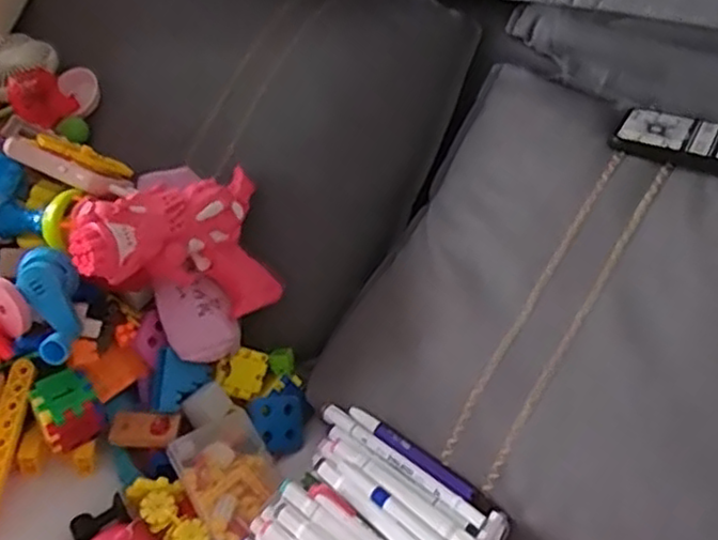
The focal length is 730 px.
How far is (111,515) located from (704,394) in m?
0.493

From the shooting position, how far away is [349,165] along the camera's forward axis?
79.0 cm

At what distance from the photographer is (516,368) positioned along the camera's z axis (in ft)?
1.985

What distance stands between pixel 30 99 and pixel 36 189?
0.143 meters

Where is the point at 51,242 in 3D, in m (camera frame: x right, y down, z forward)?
(-0.282, -0.025, 0.664)

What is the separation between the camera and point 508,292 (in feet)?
2.066

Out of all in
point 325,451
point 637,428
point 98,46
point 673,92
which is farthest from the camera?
point 98,46

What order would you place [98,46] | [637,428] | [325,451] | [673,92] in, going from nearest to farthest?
[637,428]
[325,451]
[673,92]
[98,46]

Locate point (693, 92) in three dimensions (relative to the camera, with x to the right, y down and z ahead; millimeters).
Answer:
(309, -164, 684)

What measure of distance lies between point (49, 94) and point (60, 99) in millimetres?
20

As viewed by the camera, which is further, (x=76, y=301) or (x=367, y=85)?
(x=367, y=85)

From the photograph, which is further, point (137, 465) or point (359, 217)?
point (359, 217)

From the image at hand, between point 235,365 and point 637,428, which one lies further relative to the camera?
point 235,365

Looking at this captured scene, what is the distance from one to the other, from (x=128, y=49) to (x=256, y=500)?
550mm

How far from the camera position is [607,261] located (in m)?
0.614

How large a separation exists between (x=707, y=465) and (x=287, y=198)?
0.453 metres

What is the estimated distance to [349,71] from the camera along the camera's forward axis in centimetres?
79.9

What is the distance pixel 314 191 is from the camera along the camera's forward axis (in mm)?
780

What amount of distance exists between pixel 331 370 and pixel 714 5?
456 mm

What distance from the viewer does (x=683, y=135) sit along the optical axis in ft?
2.156

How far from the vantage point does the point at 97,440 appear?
66.2 cm

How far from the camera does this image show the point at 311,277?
77.0 cm

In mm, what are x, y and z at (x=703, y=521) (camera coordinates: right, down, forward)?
(245, 178, 536)
